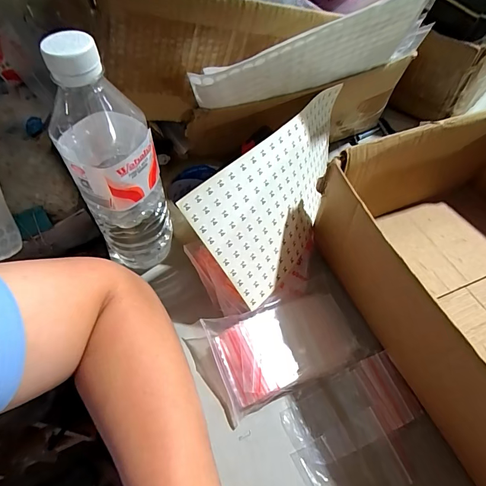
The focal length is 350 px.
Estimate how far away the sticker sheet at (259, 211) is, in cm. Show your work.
Opposite edges: (177, 209), (342, 85)
True size ≈ 21.1 cm
Size in the image = √((342 − 177)² + (209 − 85)²) = 206 px
Distance from the camera = focal length × true size ÷ size in the image = 350 × 21.1 ÷ 206 = 35.8 cm
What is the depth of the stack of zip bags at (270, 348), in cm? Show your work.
Opposite edges: (217, 368), (347, 321)
True size ≈ 12.7 cm
Size in the image = √((347 − 217)² + (368 − 321)²) = 138 px
Distance from the camera = focal length × true size ÷ size in the image = 350 × 12.7 ÷ 138 = 32.2 cm
